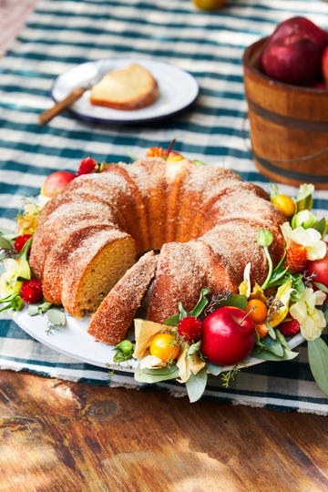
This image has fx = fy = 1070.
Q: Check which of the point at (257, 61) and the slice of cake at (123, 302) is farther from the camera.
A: The point at (257, 61)
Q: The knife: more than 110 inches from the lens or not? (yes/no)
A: No
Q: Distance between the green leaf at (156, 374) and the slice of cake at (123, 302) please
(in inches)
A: 2.9 inches
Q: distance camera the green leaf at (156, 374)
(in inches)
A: 35.9 inches
